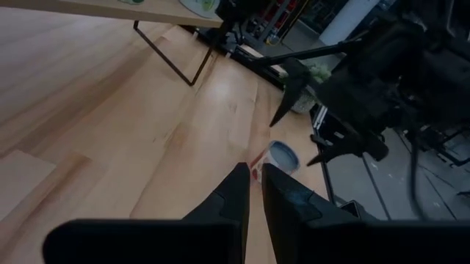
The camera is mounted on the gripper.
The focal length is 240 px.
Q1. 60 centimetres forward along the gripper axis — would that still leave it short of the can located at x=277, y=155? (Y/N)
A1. N

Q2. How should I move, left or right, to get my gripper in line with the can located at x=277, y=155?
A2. right

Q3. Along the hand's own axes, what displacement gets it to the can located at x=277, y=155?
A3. right by 5.9 centimetres, down by 11.6 centimetres, forward by 27.0 centimetres

